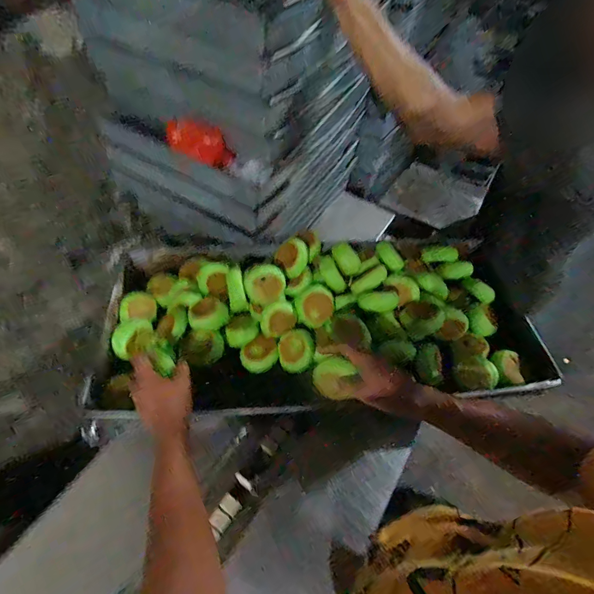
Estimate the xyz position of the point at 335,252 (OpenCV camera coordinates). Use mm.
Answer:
(80, -90, 738)

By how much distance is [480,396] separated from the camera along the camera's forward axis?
0.628 metres

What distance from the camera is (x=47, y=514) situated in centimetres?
64.0

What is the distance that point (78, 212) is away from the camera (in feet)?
2.878

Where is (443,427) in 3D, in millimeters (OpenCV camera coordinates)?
(247, 220, 608)

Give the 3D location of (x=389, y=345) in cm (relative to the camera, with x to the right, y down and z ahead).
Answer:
(17.3, 9.1, 67.7)

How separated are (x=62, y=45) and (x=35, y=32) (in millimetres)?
43

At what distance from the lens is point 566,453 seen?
55.0cm

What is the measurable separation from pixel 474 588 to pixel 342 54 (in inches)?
33.11

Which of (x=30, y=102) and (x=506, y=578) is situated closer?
(x=506, y=578)

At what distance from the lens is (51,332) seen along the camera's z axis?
36.45 inches

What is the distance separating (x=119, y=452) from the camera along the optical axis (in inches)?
29.09

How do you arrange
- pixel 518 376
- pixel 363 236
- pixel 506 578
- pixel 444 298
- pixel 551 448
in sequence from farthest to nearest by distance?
pixel 363 236, pixel 444 298, pixel 518 376, pixel 551 448, pixel 506 578

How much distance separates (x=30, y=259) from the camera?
857 mm

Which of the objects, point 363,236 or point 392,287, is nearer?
point 392,287

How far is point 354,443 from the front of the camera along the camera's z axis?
2.125ft

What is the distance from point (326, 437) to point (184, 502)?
0.270 meters

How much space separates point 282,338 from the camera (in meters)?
0.691

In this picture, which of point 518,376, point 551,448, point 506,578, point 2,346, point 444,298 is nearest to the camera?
point 506,578

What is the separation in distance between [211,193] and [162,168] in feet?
0.433

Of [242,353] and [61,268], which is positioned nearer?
[242,353]

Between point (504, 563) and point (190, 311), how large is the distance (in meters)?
0.574

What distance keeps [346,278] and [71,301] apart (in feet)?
2.351
